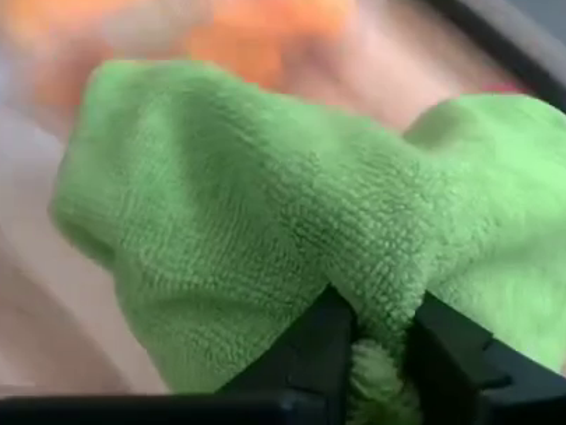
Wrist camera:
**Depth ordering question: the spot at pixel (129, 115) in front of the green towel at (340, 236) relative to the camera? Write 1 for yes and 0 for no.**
0

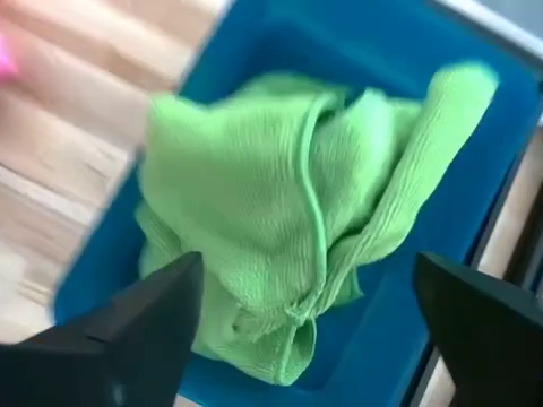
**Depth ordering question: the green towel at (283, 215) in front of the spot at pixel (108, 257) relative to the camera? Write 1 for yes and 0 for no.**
1

